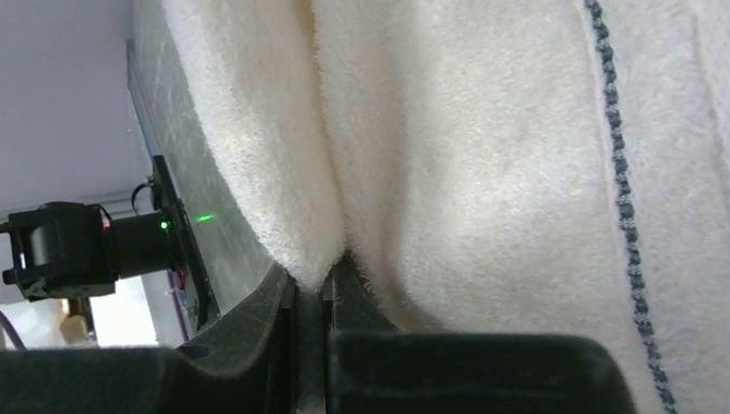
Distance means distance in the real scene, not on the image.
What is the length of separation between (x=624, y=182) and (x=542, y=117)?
2.0 centimetres

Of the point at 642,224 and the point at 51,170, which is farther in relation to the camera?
the point at 51,170

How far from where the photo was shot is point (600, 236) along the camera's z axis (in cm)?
8.5

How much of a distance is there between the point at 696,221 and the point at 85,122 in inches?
29.89

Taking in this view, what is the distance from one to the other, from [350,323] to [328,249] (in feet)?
0.131

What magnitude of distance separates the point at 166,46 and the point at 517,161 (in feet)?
1.381

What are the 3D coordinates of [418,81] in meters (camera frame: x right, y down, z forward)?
(0.013, -0.031, 0.119)

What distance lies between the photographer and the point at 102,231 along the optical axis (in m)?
0.449

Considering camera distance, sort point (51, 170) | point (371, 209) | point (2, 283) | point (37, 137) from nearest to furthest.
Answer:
point (371, 209), point (2, 283), point (37, 137), point (51, 170)

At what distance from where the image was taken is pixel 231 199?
33.0cm

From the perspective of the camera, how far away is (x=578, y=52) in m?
0.084

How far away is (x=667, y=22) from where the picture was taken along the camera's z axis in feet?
0.236

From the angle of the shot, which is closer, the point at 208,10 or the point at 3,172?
the point at 208,10

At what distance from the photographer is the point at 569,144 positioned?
0.088m

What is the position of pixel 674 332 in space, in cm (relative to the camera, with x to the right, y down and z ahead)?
(5.0, 2.0, 7.9)

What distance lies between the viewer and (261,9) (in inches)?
4.69

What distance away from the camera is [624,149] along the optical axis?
0.258 ft

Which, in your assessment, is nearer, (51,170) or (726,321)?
(726,321)

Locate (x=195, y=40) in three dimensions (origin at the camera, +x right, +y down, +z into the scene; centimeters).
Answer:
(-4.3, -4.2, 11.8)

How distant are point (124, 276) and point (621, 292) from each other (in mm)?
477

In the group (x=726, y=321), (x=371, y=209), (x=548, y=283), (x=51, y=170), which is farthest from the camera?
(x=51, y=170)

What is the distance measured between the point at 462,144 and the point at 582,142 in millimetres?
30

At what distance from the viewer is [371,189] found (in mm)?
133
